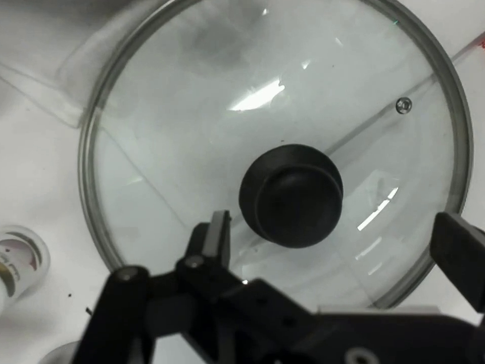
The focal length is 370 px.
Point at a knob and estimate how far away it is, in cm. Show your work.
Pixel: (298, 206)
Edges: (277, 244), (307, 145)
Size in pixels = sqrt((307 - 277)^2 + (244 - 145)^2) = 103 px
Physical size: about 5.6 cm
Depth = focal length * physical size / size in pixels = 370 * 5.6 / 103 = 20.1 cm
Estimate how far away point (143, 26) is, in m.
0.216
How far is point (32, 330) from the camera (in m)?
0.267
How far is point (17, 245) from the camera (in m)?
0.229
